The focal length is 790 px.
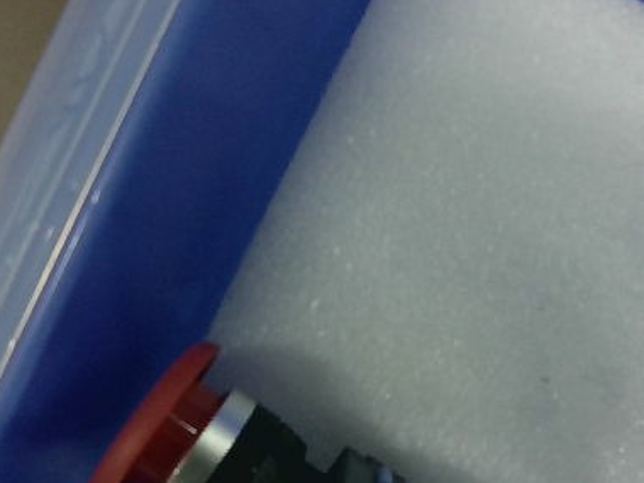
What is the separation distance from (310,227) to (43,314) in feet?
0.202

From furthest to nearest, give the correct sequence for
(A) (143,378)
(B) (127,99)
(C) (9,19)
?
1. (C) (9,19)
2. (A) (143,378)
3. (B) (127,99)

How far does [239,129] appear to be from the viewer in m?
0.161

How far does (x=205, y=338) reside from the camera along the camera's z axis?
179 mm

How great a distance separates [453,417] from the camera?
0.173 meters

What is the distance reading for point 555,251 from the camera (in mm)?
172

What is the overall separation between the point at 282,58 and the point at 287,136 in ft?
0.061

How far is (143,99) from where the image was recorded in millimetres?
138

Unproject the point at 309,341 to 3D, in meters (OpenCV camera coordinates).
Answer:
(-0.003, 0.022, 0.176)

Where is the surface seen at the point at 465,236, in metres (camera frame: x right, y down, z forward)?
(0.032, -0.001, 0.174)

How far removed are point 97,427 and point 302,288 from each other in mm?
52

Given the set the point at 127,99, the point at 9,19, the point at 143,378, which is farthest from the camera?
the point at 9,19

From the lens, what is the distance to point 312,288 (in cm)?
17.6

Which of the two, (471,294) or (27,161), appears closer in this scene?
(27,161)

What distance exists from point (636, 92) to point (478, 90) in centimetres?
3.5

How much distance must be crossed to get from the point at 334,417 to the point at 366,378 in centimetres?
1.1

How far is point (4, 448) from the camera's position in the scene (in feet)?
0.468

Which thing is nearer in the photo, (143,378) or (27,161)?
(27,161)

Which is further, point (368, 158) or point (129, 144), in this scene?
point (368, 158)

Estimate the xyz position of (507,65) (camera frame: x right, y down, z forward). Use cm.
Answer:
(4.1, -3.9, 17.4)

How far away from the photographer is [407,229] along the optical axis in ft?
0.574

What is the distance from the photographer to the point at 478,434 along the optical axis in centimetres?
17.3

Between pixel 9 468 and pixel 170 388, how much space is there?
33 mm
